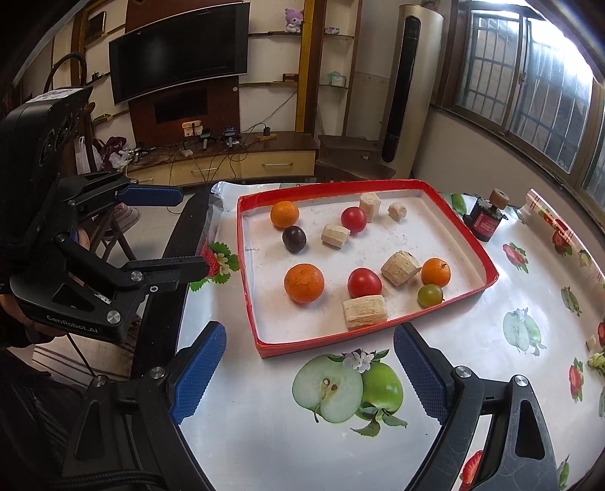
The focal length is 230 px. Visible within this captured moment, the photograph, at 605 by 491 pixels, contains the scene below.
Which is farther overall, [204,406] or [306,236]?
[306,236]

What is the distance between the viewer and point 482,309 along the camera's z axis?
8.85 inches

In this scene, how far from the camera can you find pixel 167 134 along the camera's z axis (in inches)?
62.46

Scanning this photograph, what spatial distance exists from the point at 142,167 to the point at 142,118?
579 mm

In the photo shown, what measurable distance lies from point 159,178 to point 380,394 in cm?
195.9

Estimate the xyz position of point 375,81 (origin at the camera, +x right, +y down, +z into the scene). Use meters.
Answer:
(0.590, -1.589, 1.548)

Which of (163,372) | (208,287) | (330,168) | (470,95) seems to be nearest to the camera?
(163,372)

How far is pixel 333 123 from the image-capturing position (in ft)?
5.988

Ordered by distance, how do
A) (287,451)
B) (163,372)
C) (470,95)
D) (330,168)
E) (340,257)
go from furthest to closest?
(470,95) > (330,168) > (340,257) > (287,451) > (163,372)

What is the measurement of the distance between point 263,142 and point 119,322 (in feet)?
6.166

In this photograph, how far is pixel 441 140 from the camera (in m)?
1.517

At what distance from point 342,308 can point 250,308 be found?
0.257 ft

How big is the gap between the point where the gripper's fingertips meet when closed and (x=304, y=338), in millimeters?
72

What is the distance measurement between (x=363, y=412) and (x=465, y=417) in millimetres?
129

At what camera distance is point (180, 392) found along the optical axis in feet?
0.204

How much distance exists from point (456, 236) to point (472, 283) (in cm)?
7.7

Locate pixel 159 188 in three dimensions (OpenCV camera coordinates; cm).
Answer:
(-12.4, -5.9, 15.8)

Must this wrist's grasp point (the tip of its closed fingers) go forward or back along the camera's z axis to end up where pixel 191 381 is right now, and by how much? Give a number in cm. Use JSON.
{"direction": "back", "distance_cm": 5.8}

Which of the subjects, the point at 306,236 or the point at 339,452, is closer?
the point at 339,452

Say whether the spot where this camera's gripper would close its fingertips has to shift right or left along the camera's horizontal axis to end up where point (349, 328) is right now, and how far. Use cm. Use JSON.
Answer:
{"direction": "right", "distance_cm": 3.3}

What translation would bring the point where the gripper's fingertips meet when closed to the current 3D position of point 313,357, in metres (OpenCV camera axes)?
(0.003, 0.045, 0.055)

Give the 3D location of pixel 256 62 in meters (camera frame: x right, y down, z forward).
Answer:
(-0.421, -1.594, 1.338)

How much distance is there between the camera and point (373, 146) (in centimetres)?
143.8

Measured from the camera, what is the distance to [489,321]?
212 millimetres

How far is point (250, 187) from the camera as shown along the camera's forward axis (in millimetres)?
323

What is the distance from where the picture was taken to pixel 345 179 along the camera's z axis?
43.99 inches

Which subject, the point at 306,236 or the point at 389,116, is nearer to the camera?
the point at 306,236
